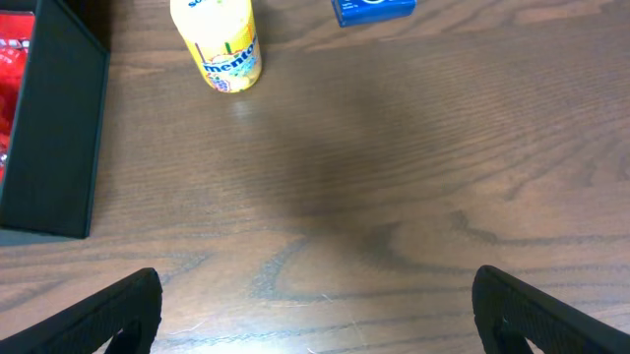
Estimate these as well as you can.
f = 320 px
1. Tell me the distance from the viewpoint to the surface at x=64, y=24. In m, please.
Looks like 0.245 metres.
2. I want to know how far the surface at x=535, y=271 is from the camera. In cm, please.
Looks like 26.0 centimetres.
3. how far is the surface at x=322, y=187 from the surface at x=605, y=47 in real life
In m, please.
0.327 metres
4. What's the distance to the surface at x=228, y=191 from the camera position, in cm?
Roughly 27.3 centimetres.
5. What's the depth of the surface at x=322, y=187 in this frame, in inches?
The depth is 10.9 inches.
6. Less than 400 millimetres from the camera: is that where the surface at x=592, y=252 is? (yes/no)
yes
